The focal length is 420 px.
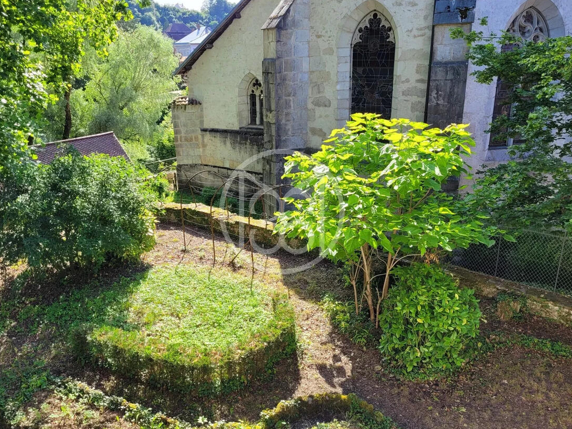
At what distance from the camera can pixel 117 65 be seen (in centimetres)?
2024

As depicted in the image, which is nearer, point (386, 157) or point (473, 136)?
point (386, 157)

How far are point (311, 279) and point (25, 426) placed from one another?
195 inches

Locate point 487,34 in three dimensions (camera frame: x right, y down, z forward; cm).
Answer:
(380, -339, 793)

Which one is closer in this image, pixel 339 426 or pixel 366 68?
pixel 339 426

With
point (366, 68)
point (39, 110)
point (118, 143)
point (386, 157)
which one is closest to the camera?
point (386, 157)

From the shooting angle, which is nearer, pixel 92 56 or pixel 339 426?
pixel 339 426

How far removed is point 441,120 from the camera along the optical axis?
801 centimetres

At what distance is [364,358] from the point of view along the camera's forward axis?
6067 mm

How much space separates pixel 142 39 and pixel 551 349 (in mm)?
21415

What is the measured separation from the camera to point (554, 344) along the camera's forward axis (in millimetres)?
5915

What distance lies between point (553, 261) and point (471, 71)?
12.2ft

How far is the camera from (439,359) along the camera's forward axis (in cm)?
559

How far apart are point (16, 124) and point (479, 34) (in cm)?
783

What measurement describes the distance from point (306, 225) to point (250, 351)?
71.7 inches

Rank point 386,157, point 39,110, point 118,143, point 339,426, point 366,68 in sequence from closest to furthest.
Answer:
point 339,426, point 386,157, point 39,110, point 366,68, point 118,143

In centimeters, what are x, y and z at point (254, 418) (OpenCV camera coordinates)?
(-38, 247, 507)

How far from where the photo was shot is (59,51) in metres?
7.97

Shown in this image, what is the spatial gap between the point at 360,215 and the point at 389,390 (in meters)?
2.42

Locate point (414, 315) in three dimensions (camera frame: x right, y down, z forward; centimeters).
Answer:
(169, 132, 553)

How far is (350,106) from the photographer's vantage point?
10046 millimetres

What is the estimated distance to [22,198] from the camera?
7011mm

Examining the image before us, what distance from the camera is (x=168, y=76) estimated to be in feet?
73.3
